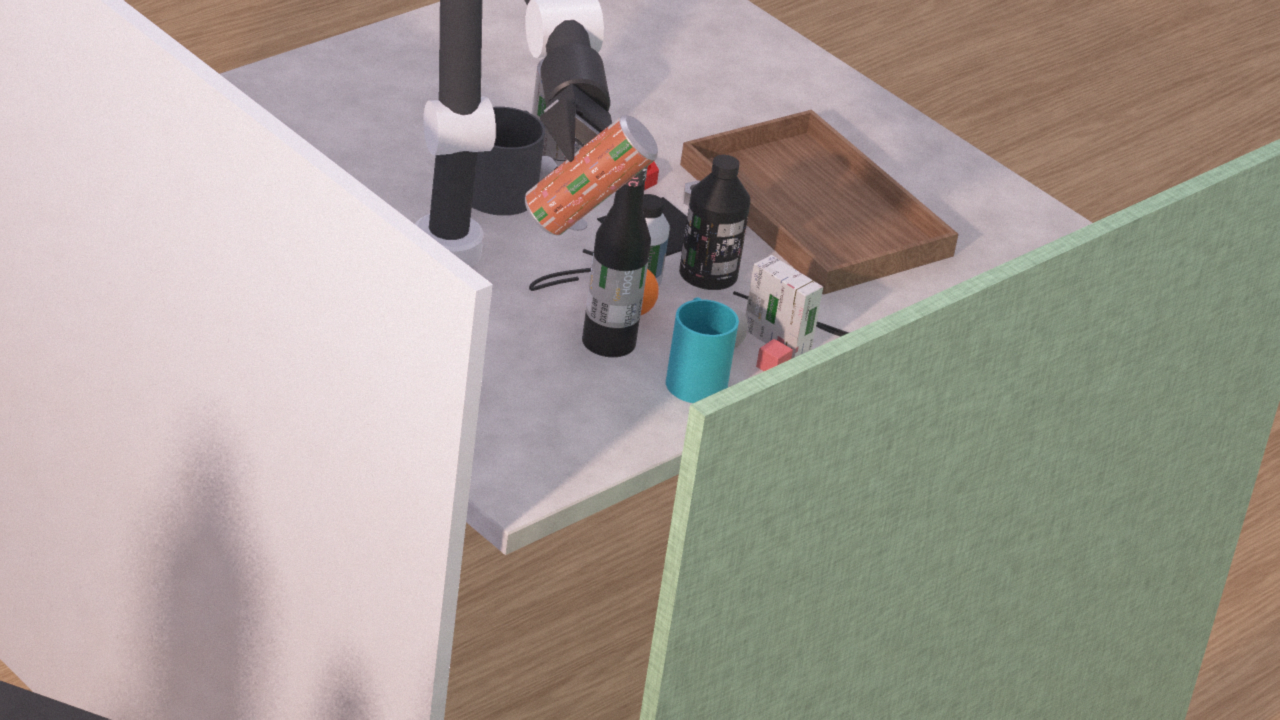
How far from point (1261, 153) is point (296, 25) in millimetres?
2351

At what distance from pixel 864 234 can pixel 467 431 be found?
824mm

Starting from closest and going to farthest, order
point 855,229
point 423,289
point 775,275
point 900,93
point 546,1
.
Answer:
point 423,289
point 546,1
point 775,275
point 855,229
point 900,93

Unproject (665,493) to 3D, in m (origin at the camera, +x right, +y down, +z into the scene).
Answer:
(0.036, 0.186, 4.437)

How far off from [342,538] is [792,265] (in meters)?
0.679

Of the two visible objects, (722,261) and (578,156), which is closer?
(578,156)

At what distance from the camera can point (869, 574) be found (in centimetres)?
323.8

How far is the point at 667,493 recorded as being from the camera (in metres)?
4.437

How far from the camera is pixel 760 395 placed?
2.923 m

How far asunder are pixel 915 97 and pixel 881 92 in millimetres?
1412

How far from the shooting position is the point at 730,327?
3416 millimetres

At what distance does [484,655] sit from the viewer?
4.119 m

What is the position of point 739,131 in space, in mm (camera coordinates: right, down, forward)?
(120, -275, 3817)

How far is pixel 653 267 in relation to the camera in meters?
3.561

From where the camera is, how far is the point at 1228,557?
381.9cm

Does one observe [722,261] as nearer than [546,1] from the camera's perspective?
No

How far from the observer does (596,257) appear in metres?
3.410
